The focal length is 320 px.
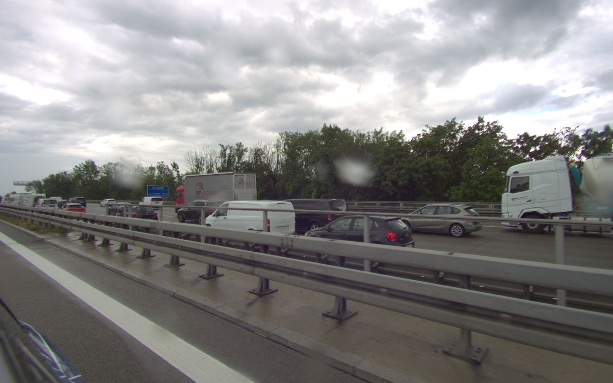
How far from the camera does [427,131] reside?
41293 mm

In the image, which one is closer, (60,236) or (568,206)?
(60,236)

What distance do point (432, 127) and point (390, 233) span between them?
33.1 metres

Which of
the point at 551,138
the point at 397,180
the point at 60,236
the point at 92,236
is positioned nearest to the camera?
the point at 92,236

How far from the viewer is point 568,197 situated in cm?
1556

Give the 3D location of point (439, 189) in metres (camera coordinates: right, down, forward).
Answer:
(15.20, -0.16, 35.27)

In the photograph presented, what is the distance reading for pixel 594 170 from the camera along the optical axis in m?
15.7

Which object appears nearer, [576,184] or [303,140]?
[576,184]

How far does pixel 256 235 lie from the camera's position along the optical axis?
13.1 metres

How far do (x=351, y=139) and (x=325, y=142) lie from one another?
366cm

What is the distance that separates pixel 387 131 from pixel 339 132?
692cm

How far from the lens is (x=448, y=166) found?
32407mm

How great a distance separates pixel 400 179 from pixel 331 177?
1103 cm

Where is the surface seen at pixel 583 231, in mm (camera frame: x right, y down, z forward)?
(13388, 1916, 15155)

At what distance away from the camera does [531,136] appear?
38.0m

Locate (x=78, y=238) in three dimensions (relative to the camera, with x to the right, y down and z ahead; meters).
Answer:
(-7.18, 1.51, 10.25)

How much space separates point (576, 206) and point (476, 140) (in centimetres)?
2178

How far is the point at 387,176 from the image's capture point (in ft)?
108

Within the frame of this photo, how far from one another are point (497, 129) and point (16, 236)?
130 feet

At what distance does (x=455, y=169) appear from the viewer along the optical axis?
1441 inches

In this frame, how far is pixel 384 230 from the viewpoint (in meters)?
9.45

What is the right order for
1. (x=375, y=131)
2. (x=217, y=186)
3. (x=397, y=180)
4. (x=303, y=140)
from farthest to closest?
1. (x=303, y=140)
2. (x=375, y=131)
3. (x=397, y=180)
4. (x=217, y=186)

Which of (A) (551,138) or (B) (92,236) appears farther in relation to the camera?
(A) (551,138)
